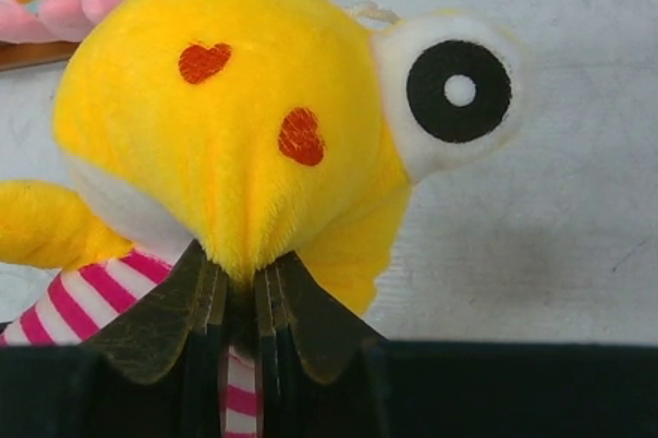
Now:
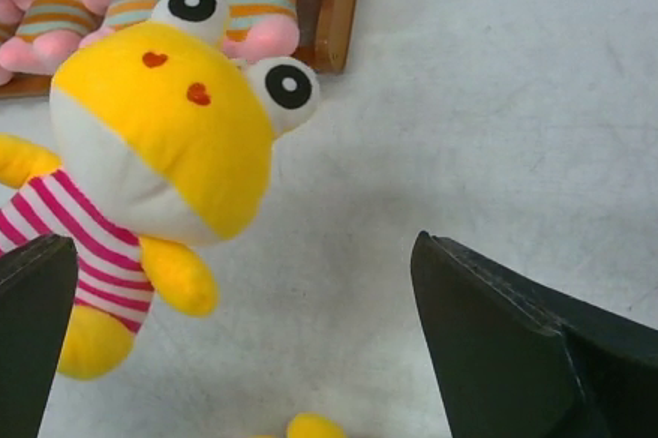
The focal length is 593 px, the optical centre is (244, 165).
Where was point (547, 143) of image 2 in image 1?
hidden
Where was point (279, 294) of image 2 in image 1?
hidden
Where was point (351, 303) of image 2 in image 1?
hidden
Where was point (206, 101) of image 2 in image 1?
moved
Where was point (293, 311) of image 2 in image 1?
hidden
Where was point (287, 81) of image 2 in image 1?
moved
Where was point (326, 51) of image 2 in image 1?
hidden
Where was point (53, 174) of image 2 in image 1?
moved
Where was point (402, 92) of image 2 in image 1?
hidden
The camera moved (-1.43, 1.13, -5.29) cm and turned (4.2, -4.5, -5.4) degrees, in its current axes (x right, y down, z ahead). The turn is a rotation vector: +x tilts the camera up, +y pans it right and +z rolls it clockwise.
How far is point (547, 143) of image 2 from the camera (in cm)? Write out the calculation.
In image 1: hidden, so can't triangulate
Estimated depth ≈ 38.2 cm
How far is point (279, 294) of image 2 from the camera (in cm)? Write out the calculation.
In image 1: hidden, so can't triangulate
Estimated depth ≈ 43.9 cm
